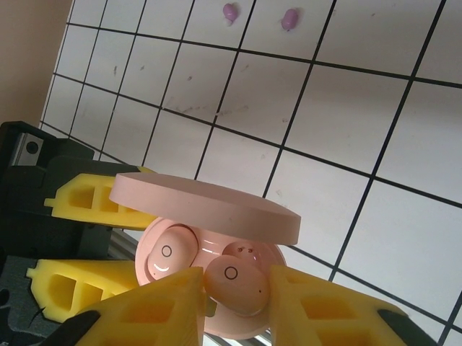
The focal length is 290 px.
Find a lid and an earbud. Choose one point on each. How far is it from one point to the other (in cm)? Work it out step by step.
Lid: pixel (195, 203), depth ≈ 6.9 cm
Earbud: pixel (238, 286), depth ≈ 8.4 cm
Difference across the image ≈ 2.8 cm
Depth difference = 8.4 − 6.9 = 1.5 cm
Distance = √(difference across the image² + depth difference²) = √(2.8² + 1.5²) = 3.2 cm
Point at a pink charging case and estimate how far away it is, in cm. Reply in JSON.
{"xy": [225, 231], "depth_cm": 6.7}
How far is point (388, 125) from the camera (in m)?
0.28
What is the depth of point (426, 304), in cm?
25.2
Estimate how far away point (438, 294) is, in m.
0.25
